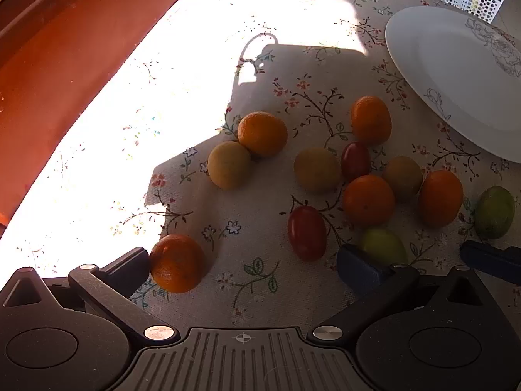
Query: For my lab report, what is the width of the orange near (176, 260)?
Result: About 30 mm.
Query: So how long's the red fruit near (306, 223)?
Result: About 30 mm.
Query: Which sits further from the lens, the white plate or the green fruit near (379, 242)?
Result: The white plate.
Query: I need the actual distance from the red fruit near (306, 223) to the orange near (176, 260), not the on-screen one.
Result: About 71 mm.
